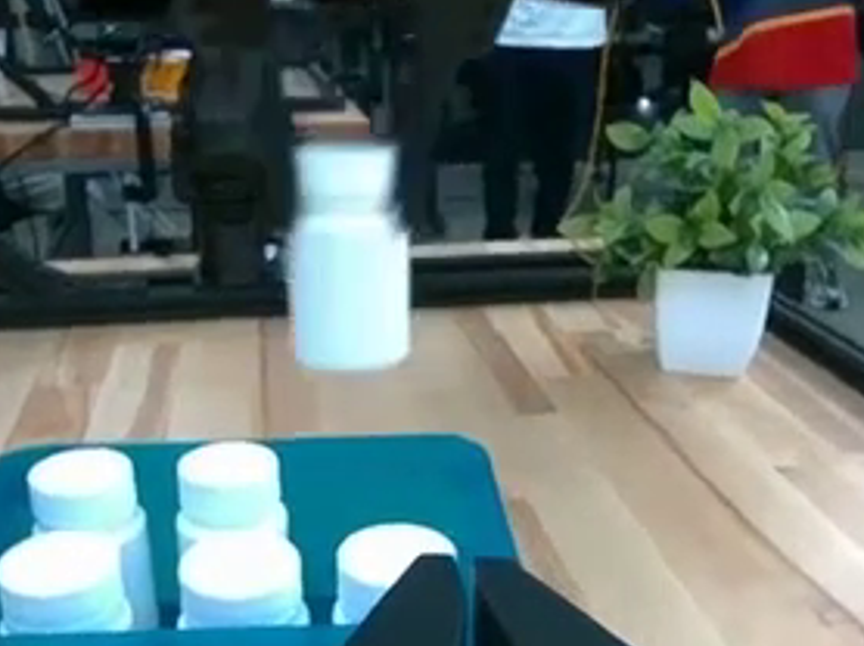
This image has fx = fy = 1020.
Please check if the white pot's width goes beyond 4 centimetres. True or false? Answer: True.
